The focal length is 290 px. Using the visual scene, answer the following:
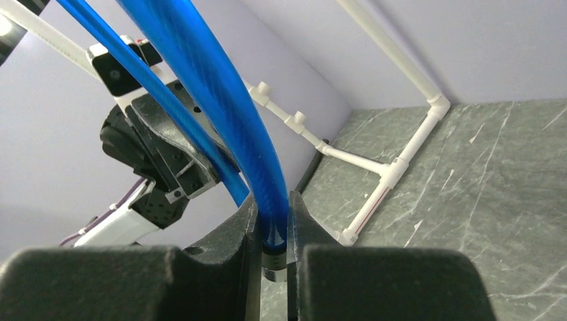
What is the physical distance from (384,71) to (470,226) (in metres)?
0.427

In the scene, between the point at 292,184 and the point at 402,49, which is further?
the point at 292,184

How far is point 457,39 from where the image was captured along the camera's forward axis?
502 mm

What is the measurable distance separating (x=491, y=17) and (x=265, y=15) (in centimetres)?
61.4

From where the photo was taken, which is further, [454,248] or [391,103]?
[391,103]

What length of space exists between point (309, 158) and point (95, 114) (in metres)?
0.659

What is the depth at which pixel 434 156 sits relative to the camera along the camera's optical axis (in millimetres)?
597

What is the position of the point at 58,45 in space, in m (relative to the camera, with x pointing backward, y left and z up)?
(-0.428, 0.343, 0.169)

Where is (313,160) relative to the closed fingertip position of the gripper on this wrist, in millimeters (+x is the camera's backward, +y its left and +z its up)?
(-849, -92, 15)

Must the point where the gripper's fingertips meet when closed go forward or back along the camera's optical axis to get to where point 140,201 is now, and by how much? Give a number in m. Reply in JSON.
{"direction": "forward", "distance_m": 0.228}

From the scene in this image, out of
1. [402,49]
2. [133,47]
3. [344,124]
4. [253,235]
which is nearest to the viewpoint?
[253,235]

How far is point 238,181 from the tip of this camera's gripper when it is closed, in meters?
0.058

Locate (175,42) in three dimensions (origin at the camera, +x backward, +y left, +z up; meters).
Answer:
(-0.075, 0.029, 0.030)

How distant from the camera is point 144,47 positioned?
0.263 metres

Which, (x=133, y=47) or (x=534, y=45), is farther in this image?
(x=534, y=45)

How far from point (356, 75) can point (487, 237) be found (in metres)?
0.554

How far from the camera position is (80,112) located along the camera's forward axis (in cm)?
79.7

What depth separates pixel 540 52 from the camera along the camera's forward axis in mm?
426

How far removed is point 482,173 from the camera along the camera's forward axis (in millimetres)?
490

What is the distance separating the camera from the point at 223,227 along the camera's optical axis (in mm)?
94

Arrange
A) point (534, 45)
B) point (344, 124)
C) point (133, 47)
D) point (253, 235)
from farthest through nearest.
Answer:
point (344, 124) > point (534, 45) > point (133, 47) > point (253, 235)

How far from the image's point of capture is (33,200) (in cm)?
78.7

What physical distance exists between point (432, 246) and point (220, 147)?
42.6cm

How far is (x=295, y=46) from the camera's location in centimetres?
92.5

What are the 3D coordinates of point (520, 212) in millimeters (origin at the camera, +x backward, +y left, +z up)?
(-406, -328, -76)

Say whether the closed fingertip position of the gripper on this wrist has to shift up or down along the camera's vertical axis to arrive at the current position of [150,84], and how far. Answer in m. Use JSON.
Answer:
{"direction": "up", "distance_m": 0.070}

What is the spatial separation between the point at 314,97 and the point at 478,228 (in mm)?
677
